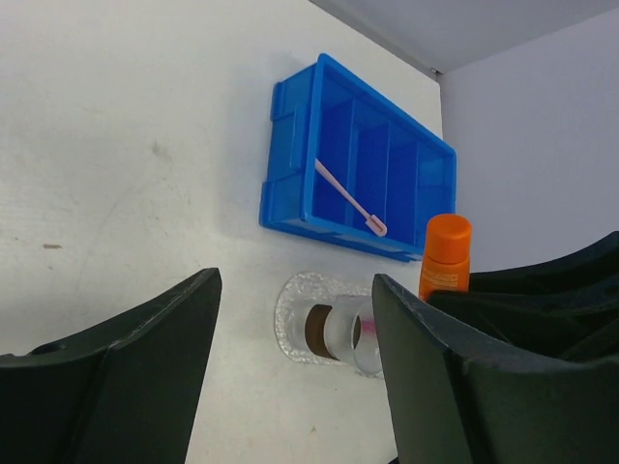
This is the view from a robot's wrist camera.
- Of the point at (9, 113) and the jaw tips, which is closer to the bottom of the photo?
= the jaw tips
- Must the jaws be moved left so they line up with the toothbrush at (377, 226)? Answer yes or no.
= no
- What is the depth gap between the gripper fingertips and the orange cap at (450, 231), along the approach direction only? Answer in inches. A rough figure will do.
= 3
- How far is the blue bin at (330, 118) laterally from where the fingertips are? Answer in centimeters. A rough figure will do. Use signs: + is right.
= 3
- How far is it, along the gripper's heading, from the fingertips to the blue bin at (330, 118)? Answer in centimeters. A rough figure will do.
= 37
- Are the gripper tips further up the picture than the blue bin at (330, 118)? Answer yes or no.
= no
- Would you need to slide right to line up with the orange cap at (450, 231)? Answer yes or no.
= yes
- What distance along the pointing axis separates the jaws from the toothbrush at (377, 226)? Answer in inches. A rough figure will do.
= 9
